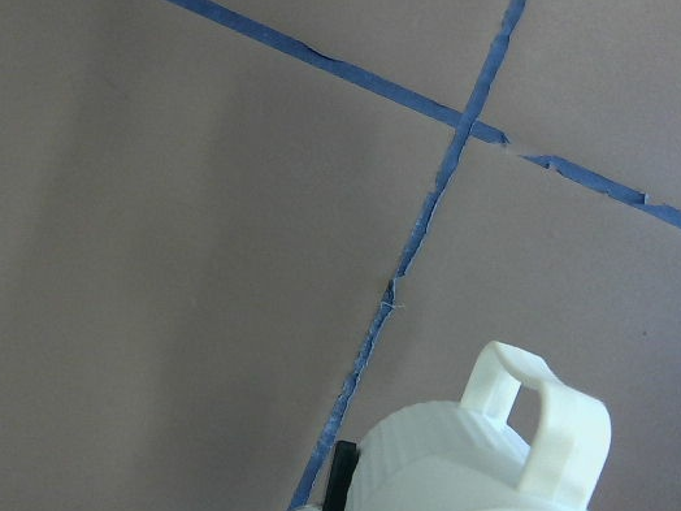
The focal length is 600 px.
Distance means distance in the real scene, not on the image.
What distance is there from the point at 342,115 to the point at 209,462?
237 millimetres

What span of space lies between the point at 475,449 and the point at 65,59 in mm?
323

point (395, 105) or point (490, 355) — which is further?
point (395, 105)

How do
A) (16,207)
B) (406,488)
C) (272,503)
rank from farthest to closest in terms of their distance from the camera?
(272,503)
(16,207)
(406,488)

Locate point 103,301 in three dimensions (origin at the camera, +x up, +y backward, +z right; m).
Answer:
(-0.028, -0.371, -0.148)

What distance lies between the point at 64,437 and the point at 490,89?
0.35m

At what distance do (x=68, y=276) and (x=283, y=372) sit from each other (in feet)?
0.48

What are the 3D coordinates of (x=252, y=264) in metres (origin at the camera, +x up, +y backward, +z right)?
(-0.006, -0.378, -0.055)

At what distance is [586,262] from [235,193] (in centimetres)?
22.8

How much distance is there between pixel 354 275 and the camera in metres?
0.38

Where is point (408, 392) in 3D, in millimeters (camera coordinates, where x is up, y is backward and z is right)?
(-89, -393, 44)

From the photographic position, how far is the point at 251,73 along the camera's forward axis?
369 millimetres

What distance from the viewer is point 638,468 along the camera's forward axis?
411 millimetres

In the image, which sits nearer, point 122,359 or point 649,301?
point 122,359

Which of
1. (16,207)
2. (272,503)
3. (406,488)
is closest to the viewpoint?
(406,488)

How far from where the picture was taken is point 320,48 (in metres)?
0.37

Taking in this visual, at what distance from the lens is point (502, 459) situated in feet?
0.58

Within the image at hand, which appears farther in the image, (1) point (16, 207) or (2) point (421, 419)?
(1) point (16, 207)

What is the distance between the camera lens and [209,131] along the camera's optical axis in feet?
1.21

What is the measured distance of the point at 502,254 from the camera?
391 millimetres

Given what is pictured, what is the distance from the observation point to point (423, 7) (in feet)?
1.23

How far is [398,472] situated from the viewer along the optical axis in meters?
0.18

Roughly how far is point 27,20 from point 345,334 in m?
0.27
